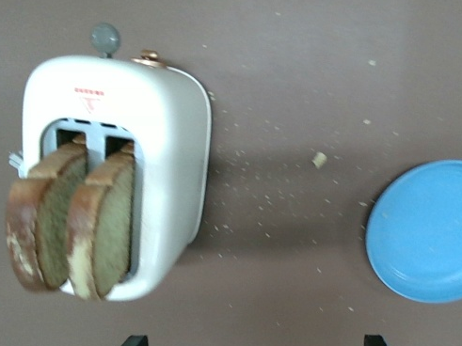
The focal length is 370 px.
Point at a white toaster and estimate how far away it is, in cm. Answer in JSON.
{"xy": [142, 102], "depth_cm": 29.3}
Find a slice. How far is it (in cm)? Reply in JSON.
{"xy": [99, 222], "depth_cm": 25.8}
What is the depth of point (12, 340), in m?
0.552
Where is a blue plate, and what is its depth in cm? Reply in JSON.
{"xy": [443, 225], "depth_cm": 48.9}
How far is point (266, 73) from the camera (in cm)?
43.8
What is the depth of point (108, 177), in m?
0.270
